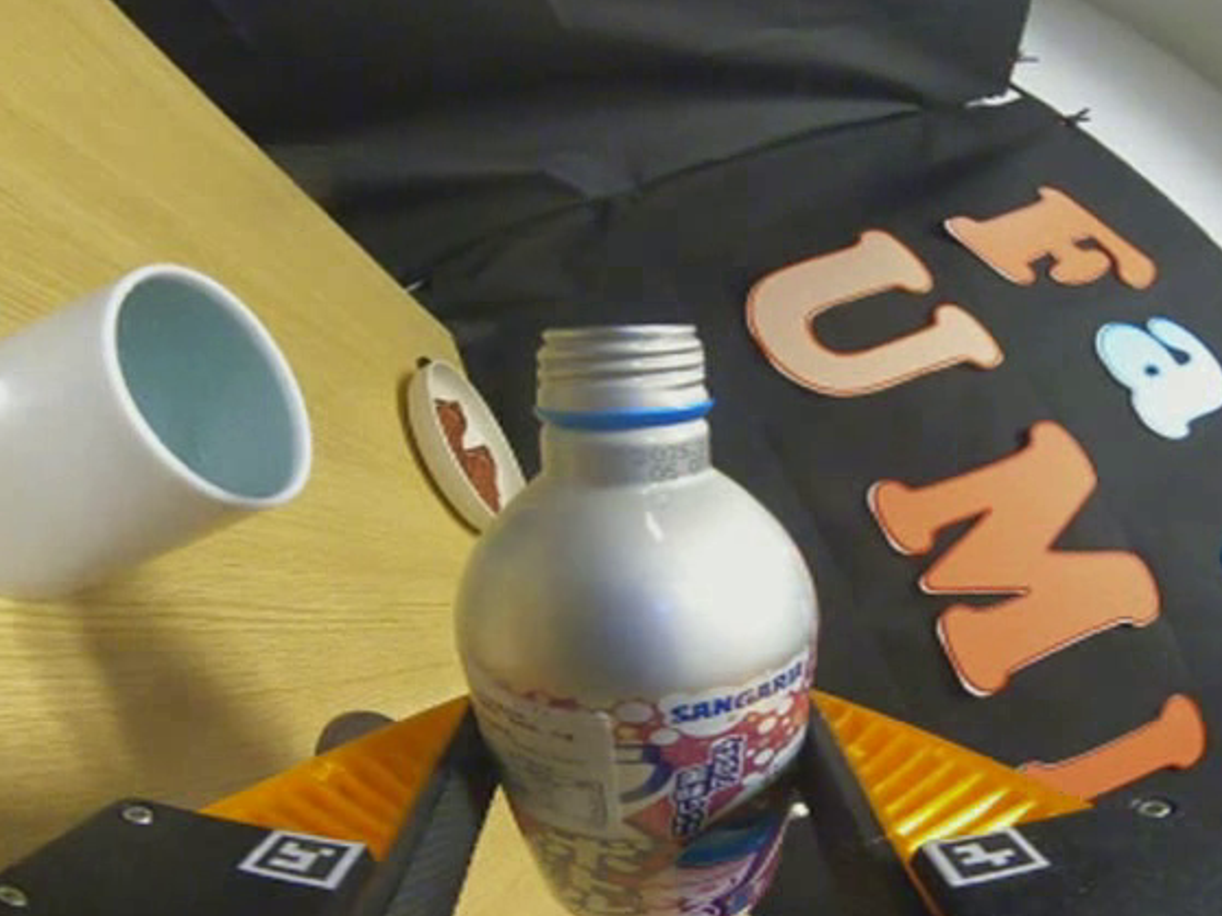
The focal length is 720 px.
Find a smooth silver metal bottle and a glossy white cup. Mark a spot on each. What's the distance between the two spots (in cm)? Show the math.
Smooth silver metal bottle: at (637, 665), depth ≈ 10.1 cm
Glossy white cup: at (95, 438), depth ≈ 11.8 cm
Offset in the image plane ≈ 11.8 cm
Depth offset = 11.8 − 10.1 = 1.7 cm
Straight-line distance = √(offset in the image plane² + depth offset²) = √(11.8² + 1.7²) = 11.9 cm
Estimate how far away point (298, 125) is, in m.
0.68
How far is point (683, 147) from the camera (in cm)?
92.4
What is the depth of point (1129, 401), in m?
0.78
